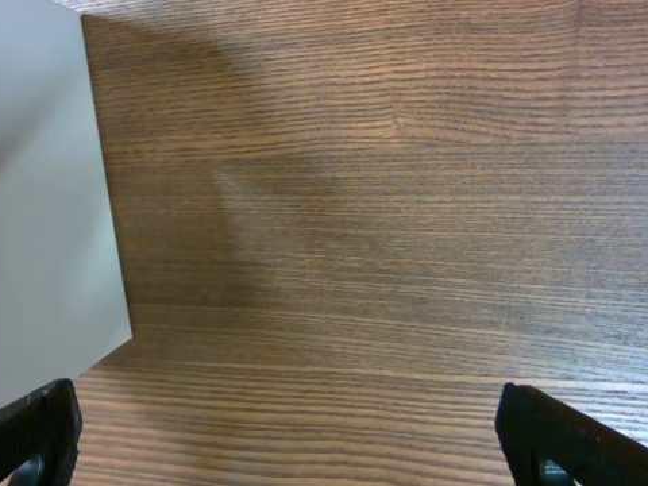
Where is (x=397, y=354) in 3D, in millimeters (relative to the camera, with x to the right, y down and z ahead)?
(39, 60, 237)

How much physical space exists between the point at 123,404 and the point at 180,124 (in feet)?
0.594

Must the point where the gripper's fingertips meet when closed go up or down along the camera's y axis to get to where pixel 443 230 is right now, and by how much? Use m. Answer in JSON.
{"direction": "up", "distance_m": 0.041}

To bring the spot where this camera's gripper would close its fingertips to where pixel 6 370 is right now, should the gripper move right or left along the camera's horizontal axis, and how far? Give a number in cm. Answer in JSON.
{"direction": "left", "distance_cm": 12.4}

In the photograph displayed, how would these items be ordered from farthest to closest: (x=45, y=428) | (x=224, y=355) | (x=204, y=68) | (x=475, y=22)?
(x=224, y=355) > (x=204, y=68) > (x=475, y=22) > (x=45, y=428)

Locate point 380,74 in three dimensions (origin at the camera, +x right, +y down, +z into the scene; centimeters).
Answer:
(2.6, -8.0, 20.9)

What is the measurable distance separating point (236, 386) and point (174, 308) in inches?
2.33

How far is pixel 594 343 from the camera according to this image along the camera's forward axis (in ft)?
0.720

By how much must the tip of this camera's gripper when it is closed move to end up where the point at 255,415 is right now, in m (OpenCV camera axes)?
(-0.035, 0.068, 0.165)

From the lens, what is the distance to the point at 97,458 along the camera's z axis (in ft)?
0.945

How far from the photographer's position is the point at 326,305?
23.8 cm

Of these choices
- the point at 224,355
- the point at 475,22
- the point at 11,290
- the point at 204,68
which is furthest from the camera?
the point at 224,355

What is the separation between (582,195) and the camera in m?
0.206

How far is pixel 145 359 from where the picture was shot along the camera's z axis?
26.4 cm

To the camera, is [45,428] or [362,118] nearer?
[45,428]

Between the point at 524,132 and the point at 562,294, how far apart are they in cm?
8.0

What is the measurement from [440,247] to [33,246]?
19.0cm

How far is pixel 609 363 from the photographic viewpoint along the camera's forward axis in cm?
22.0

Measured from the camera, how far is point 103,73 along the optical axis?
0.230 metres

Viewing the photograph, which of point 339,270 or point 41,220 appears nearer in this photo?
point 41,220

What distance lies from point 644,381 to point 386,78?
0.192 meters

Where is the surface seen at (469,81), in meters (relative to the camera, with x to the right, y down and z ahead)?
(0.066, -0.074, 0.204)

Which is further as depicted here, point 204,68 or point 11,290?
point 204,68

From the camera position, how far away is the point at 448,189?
21.5 cm

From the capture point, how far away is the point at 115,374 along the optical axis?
271 mm

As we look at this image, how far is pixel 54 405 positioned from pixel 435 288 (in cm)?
18.1

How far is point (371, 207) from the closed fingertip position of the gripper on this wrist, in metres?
0.141
